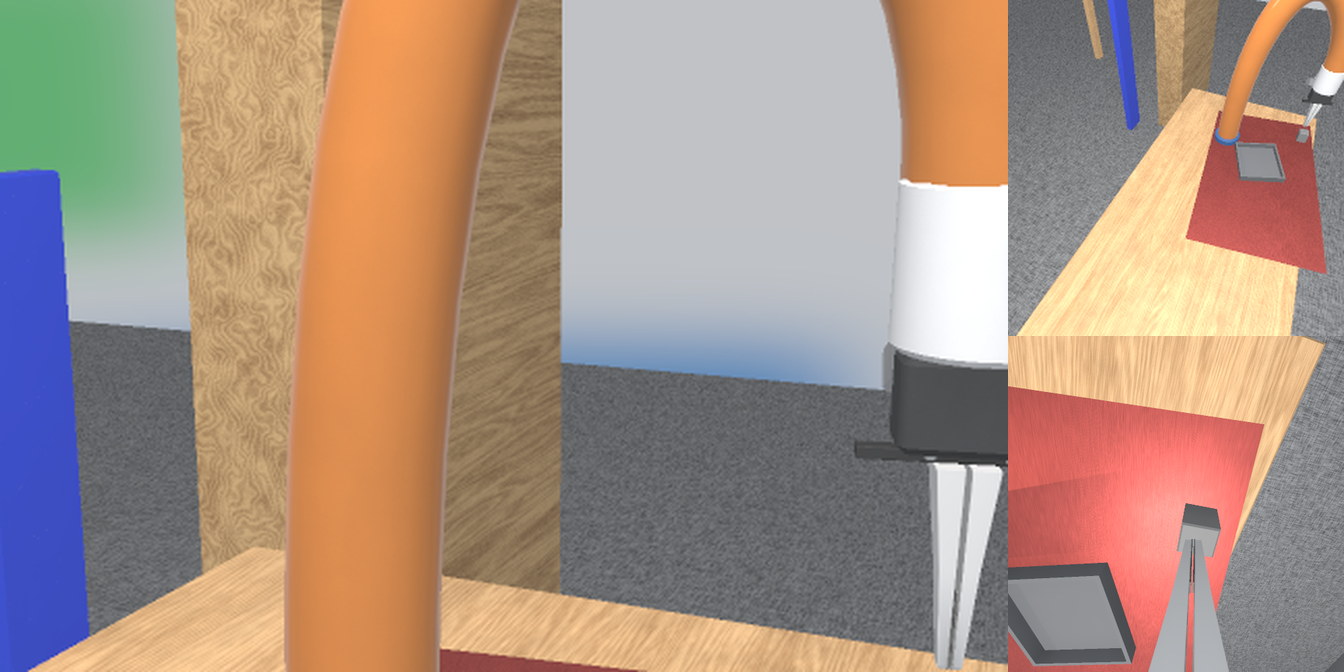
Question: How far does the block near <1199, 527> lie from the point of view of this shot, in cm? Leave out the unit.
Answer: 14.6

Question: Is it more than 20 cm from the camera to pixel <1155, 380>? (Y/N)
Answer: N

Question: Camera distance of pixel <1317, 665>, in cm? Leave out the unit.
Answer: 149.4

Question: How far would I have to move to get from the tray near <1061, 613> to pixel <1094, 439> in a straight line, in cm? Leave out the unit.
Answer: 23.3

Question: Which is closer to where the photo was taken from, the tray near <1061, 613> or pixel <1204, 532>?
Answer: pixel <1204, 532>

